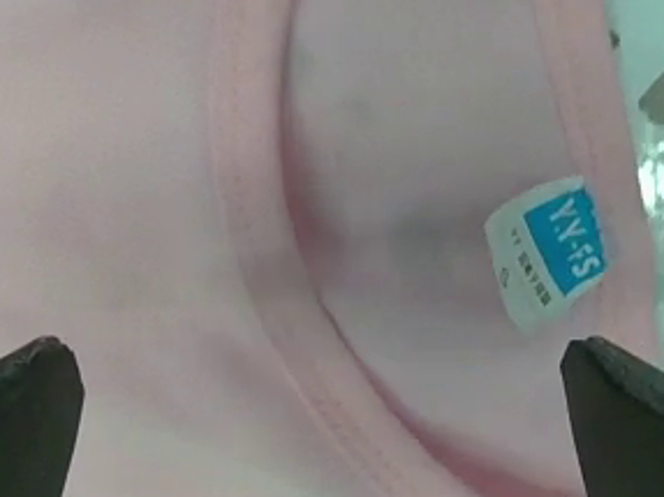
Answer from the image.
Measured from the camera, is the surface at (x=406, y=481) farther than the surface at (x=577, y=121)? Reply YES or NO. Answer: YES
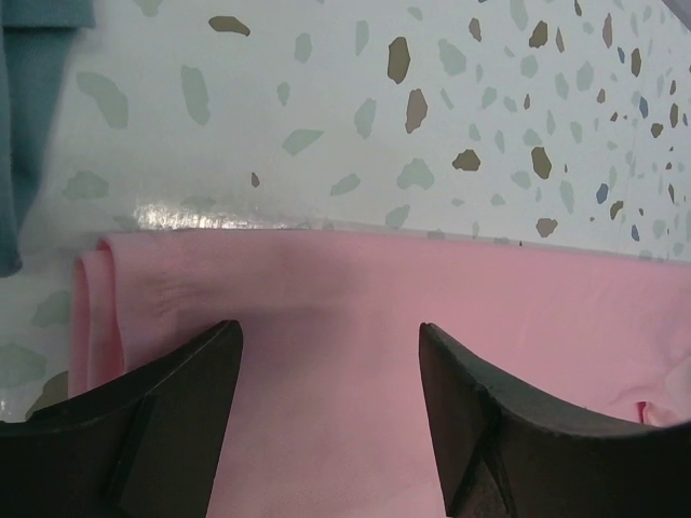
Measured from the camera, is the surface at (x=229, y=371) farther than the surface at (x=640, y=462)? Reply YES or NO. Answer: YES
